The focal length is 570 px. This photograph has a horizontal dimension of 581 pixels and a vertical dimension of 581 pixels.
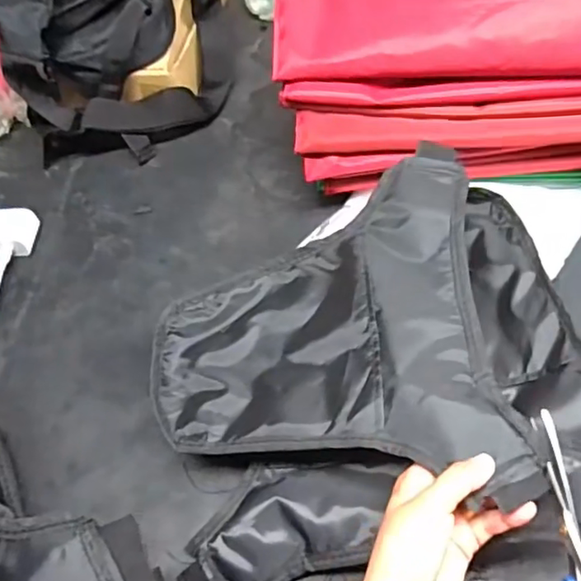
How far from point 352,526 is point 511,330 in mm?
213

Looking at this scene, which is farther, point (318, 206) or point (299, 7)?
point (318, 206)

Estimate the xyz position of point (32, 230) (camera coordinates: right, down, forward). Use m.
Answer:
(-0.280, -0.063, 0.681)

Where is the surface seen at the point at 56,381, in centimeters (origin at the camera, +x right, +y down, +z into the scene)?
(-22.0, 8.9, 57.2)

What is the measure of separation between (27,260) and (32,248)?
1.5 centimetres

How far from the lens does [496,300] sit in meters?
0.499

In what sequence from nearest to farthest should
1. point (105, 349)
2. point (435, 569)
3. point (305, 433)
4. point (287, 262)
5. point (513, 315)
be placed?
point (435, 569), point (305, 433), point (513, 315), point (287, 262), point (105, 349)

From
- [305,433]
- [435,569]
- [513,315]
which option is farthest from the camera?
[513,315]

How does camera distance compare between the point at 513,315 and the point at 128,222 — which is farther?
the point at 128,222

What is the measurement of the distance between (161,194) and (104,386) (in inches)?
9.75

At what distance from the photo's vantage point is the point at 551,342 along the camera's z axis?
449 mm

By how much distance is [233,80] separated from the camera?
0.791m

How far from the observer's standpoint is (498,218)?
53.1 cm

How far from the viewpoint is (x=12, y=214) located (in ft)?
2.240

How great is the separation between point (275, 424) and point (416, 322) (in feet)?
0.440

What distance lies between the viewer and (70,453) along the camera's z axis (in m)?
0.528

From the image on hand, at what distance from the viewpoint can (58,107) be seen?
2.366ft

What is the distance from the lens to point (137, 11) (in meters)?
0.673

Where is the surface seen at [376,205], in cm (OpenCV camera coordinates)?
(7.7, -7.3, 50.9)

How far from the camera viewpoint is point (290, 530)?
16.76 inches

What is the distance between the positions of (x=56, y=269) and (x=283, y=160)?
11.08 inches

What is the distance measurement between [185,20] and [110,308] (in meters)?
0.381
